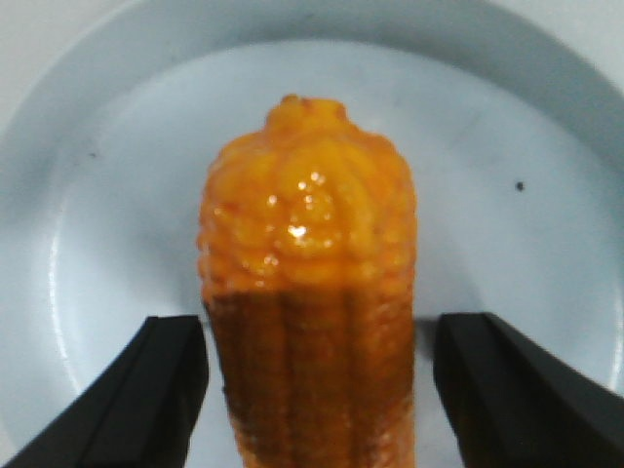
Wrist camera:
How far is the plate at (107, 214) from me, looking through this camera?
About 13.5 cm
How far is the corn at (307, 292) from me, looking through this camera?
About 9.1 cm
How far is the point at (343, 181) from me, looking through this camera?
About 8.9 cm
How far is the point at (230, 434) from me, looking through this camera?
About 14.6 cm
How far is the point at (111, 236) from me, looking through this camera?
About 13.7 cm
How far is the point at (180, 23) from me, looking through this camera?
About 11.7 cm
